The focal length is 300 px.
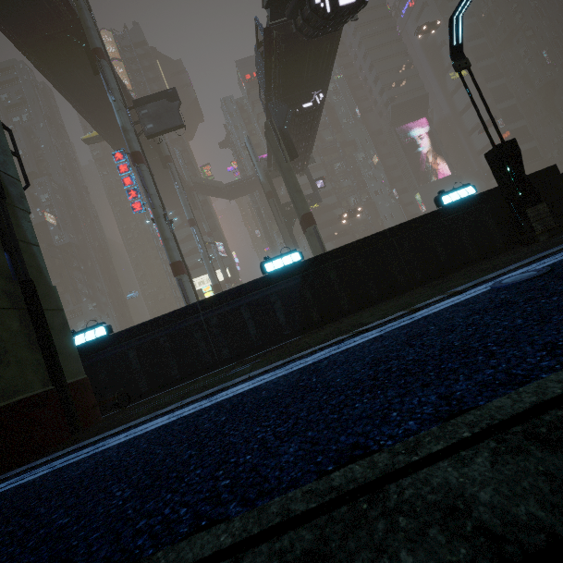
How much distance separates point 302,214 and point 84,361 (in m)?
17.7

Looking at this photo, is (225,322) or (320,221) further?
(320,221)

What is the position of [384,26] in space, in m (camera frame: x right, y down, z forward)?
(22.71, -56.12, 65.72)

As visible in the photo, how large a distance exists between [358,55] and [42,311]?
84222mm

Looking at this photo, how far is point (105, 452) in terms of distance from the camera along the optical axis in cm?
376

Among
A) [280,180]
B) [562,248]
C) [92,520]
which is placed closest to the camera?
[92,520]

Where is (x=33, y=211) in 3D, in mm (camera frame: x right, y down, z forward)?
(-50632, -14337, 61828)

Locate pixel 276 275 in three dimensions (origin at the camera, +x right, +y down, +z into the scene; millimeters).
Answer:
(-120, -156, 8656)

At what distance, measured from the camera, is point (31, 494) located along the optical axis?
3.21 m

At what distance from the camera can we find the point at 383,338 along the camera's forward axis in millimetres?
3934

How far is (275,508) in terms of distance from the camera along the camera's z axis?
1352 millimetres

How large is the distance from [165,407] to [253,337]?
10.7ft

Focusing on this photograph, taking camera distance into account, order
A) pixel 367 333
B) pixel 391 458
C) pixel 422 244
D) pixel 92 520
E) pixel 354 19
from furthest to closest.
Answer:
1. pixel 354 19
2. pixel 422 244
3. pixel 367 333
4. pixel 92 520
5. pixel 391 458

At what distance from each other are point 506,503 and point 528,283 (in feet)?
12.6

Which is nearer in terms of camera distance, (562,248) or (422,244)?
(562,248)

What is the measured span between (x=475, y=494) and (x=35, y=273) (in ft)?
29.7

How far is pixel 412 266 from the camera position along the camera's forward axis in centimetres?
866

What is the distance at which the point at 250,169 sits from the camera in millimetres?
64139

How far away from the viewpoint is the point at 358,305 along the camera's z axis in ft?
27.8

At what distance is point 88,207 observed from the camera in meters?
71.7

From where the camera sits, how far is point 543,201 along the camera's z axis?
324 inches

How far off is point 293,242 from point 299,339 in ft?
106
